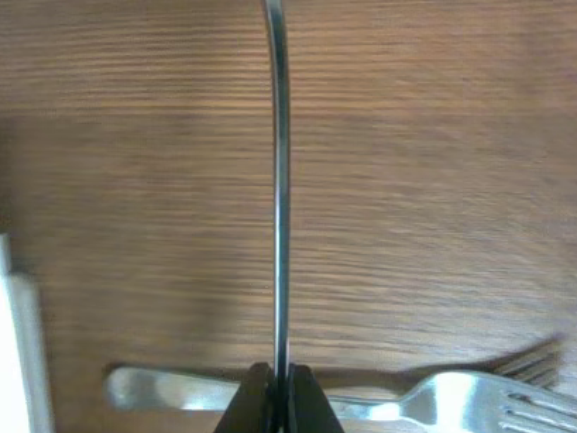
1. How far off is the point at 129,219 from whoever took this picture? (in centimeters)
18.1cm
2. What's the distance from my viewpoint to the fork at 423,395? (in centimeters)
17.8cm
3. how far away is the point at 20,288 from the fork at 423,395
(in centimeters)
16.8cm
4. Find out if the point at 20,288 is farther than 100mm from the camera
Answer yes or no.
yes
